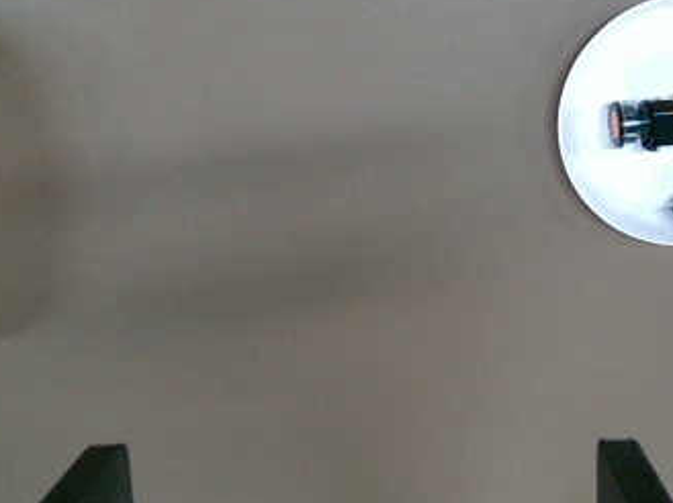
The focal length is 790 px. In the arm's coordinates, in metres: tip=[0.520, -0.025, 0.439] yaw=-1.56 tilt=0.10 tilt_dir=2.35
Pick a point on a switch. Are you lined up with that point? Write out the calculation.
Switch: at (667, 119)
Where the gripper would land: (436, 141)
Error right in the image ≈ 0.164 m
Error up in the image ≈ 0.019 m
Image right, in the arm's axes = (cos(yaw), sin(yaw)) = (cos(-1.56), sin(-1.56)) = (0.011, -1.000)
Image up, in the arm's axes = (-sin(yaw), cos(yaw)) = (1.000, 0.011)
Move = error right × image right + error up × image up = 0.164 × (0.011, -1.000) + 0.019 × (1.000, 0.011) = (0.021, -0.164) m
New position = tip + move = (0.520, -0.025) + (0.021, -0.164) = (0.541, -0.189) m
Distance to move = √(0.021² + (-0.164)²) = 0.165 m
Lined up (within 0.02 m)? 0.165 ≥ 0.02, so no
